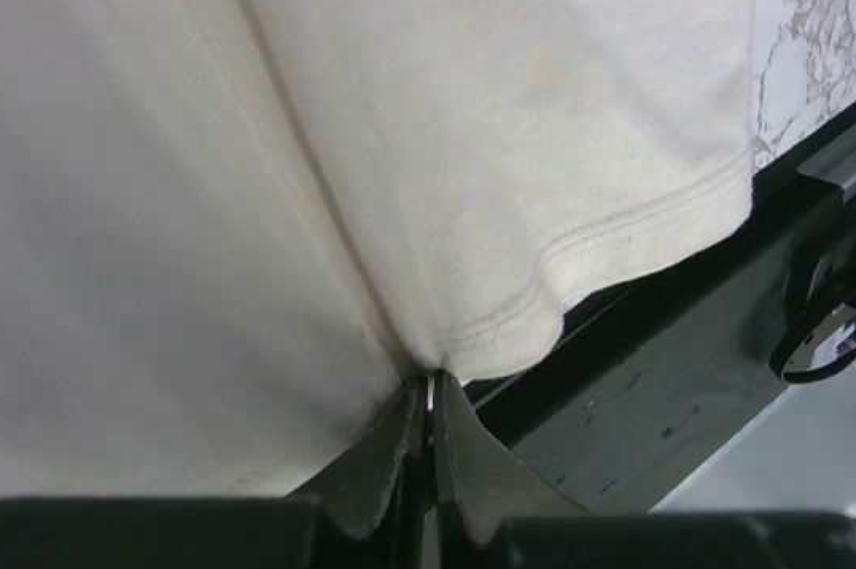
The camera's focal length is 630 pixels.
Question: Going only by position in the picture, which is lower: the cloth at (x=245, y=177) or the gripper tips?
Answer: the gripper tips

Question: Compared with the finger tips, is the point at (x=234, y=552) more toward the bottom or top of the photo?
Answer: bottom

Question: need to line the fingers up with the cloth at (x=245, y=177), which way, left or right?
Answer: left

